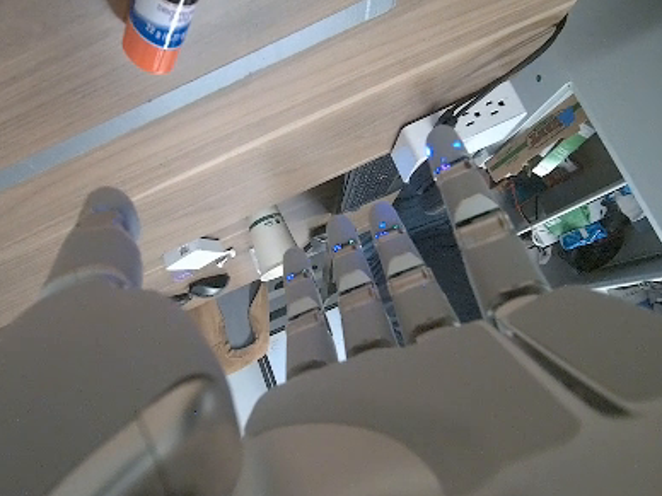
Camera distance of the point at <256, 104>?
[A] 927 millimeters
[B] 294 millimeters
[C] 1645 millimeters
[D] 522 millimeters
B
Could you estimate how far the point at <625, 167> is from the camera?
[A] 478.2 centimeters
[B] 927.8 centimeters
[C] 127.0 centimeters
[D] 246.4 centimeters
C
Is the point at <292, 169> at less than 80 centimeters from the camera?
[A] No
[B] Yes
B
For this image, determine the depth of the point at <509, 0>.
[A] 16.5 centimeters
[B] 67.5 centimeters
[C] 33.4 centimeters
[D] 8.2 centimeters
C
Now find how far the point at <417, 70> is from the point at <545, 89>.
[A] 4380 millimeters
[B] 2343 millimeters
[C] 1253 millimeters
C
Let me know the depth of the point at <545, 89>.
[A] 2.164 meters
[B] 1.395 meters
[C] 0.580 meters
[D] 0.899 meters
B
